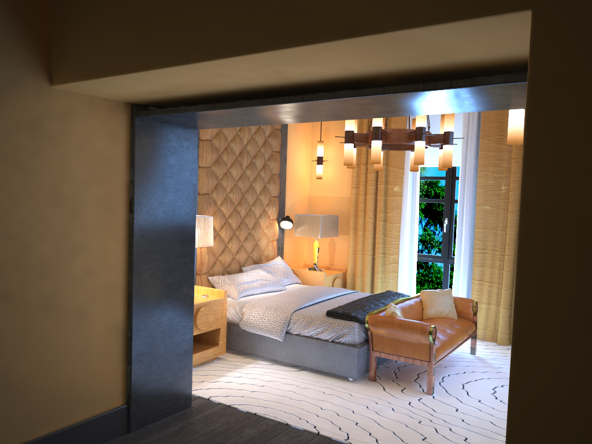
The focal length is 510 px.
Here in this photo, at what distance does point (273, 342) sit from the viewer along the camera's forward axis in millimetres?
4987

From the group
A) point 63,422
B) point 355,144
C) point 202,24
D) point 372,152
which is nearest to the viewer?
point 202,24

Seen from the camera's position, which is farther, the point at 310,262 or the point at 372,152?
the point at 310,262

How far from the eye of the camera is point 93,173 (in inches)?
124

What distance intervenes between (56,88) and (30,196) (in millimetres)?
634

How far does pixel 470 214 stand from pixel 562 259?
192 inches

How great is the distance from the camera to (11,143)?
2716 mm

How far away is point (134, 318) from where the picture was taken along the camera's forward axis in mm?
3428

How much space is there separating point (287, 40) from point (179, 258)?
6.97 ft

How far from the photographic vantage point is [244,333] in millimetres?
5168

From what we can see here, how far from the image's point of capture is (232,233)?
237 inches

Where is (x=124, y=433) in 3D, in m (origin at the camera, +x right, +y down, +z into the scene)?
(-1.15, 1.35, 3.45)

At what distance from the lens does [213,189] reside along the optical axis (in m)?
5.75

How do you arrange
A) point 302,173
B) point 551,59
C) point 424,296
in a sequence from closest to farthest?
point 551,59
point 424,296
point 302,173

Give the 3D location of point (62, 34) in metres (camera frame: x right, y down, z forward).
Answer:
(-1.28, -1.09, 2.82)

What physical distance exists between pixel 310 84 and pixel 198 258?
11.0 ft

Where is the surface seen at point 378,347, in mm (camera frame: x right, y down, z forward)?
(739, 1019, 4568)

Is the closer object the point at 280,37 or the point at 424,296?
the point at 280,37

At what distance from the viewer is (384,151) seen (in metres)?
6.71

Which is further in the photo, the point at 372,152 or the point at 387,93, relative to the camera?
the point at 372,152

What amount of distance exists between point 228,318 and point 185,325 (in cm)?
148

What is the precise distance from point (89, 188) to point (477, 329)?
4862 millimetres

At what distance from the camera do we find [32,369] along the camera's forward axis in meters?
2.89
